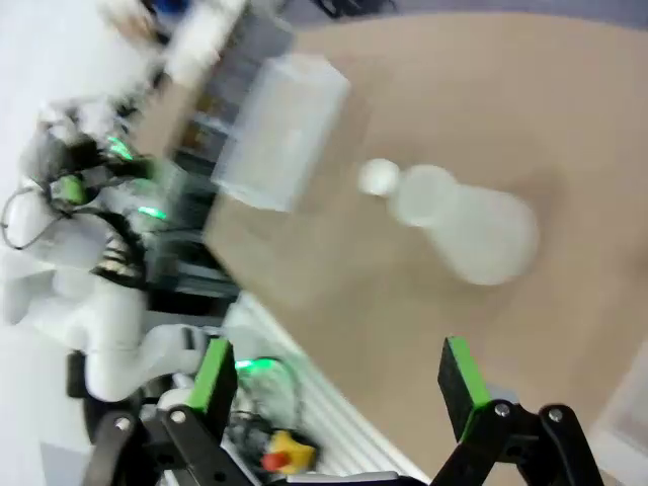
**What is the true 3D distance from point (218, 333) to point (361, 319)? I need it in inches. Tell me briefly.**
17.0 inches

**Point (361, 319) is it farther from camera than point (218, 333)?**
no

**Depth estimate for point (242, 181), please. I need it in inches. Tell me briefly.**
It's 30.7 inches away.

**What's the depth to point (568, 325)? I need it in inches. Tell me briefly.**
12.0 inches from the camera.

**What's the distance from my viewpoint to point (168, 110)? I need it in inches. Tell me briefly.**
Estimated at 63.1 inches.

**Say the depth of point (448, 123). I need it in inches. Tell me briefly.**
Somewhere near 18.1 inches.

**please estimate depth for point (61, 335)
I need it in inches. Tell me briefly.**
The depth is 25.6 inches.

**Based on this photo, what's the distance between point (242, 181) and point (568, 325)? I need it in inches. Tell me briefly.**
Approximately 26.6 inches.

